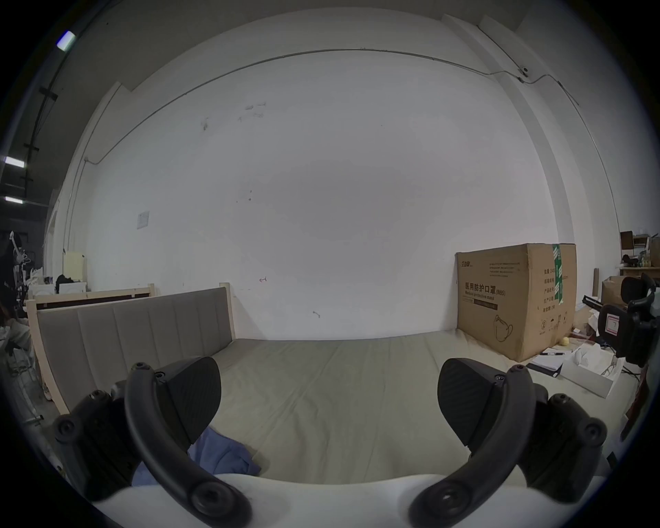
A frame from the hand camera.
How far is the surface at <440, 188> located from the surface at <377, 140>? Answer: Around 54.6 centimeters
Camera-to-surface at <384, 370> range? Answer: Around 71.2 centimeters
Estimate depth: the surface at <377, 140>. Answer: Around 116.3 centimeters
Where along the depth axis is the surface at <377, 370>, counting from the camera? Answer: Around 71.5 centimeters
